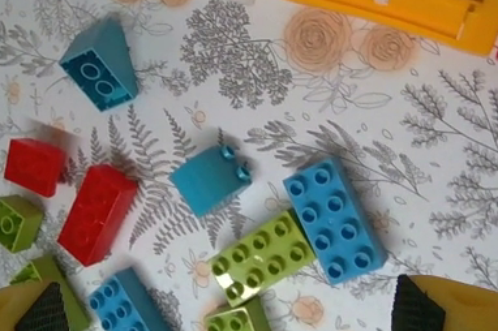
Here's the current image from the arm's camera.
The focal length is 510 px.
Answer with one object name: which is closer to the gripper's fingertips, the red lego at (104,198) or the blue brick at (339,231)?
The blue brick

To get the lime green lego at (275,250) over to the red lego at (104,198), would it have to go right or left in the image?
Left

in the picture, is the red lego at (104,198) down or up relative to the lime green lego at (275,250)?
Up

